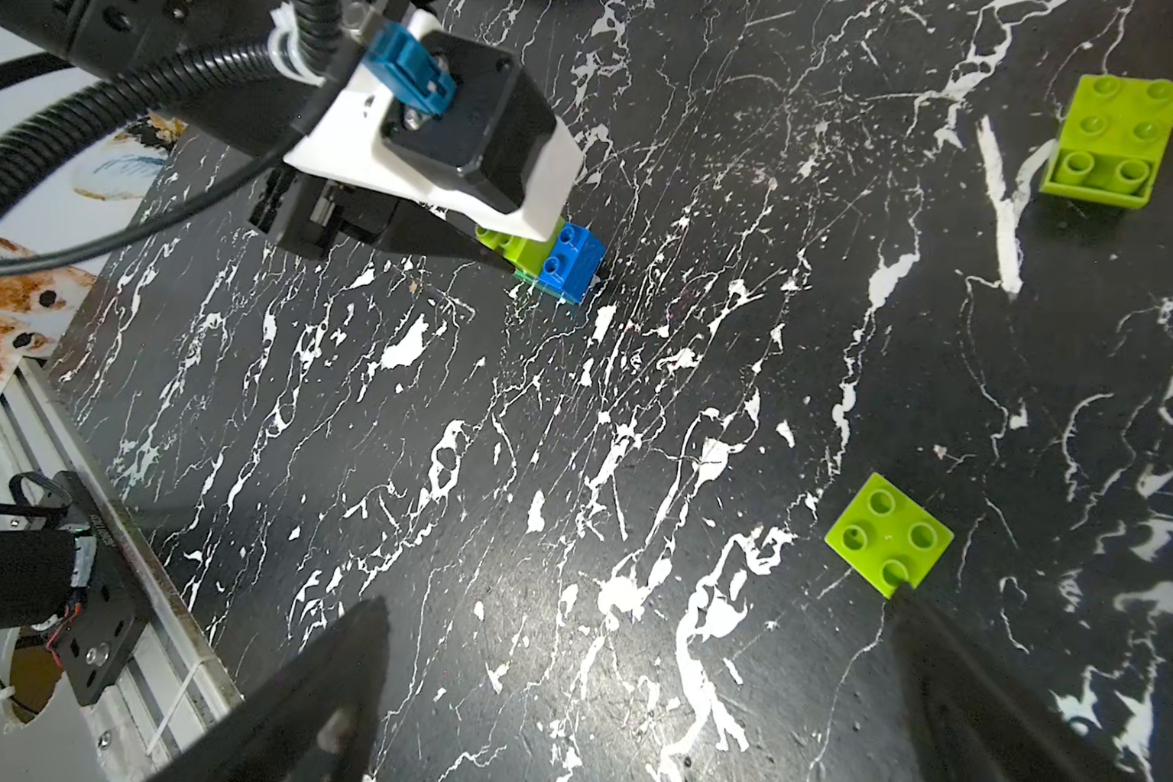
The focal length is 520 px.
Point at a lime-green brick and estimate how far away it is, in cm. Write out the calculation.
Position in the image: (885, 535)
Endpoints: (860, 574), (916, 503)
Size in pixels = √((916 − 860)² + (574 − 503)²) = 90 px
Physical size ≈ 3.2 cm
Depth = focal length × physical size ÷ size in pixels = 520 × 3.2 ÷ 90 = 18.5 cm
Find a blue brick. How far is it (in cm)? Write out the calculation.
Position in the image: (568, 267)
Endpoints: (556, 293), (588, 231)
Size in pixels = √((588 − 556)² + (293 − 231)²) = 70 px
Physical size ≈ 3.3 cm
Depth = focal length × physical size ÷ size in pixels = 520 × 3.3 ÷ 70 = 24.5 cm
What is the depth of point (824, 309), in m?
0.240
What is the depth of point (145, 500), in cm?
41.2
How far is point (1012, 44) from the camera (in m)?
0.240
